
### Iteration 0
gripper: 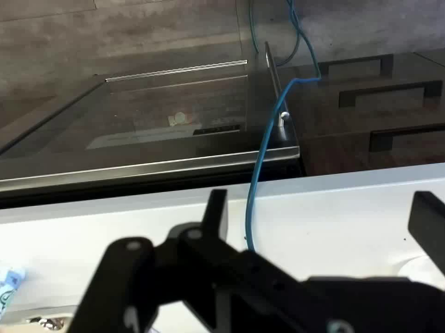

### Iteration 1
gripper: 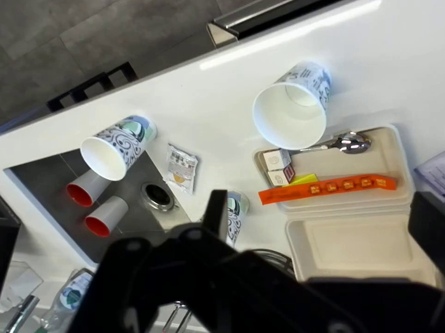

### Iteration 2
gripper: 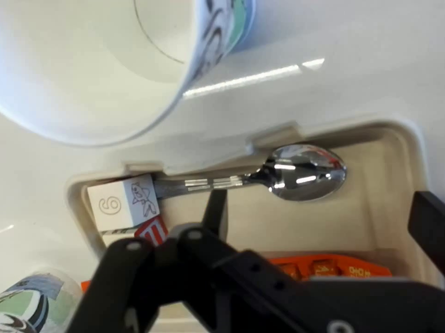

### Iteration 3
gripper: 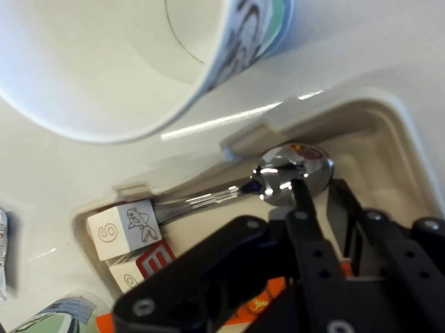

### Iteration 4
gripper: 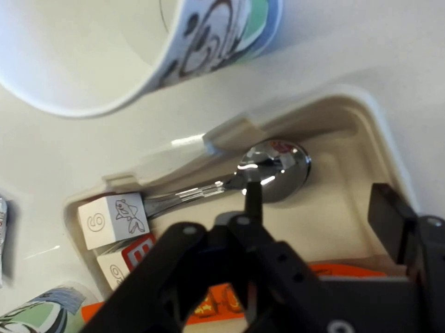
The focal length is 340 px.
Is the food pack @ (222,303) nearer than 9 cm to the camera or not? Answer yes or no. no
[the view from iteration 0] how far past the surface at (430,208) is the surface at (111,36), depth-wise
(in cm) 109.4
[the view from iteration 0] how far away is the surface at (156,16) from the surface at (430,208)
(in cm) 122.2
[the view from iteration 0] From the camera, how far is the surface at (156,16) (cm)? 119.0
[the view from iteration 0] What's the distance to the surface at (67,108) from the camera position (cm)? 89.2
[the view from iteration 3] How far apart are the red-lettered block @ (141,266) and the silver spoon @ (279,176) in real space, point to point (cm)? 11.6
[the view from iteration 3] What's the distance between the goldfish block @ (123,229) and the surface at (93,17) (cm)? 12.6
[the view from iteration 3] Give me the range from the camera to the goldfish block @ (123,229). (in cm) 21.6
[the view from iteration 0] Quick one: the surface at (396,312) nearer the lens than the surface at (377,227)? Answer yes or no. yes
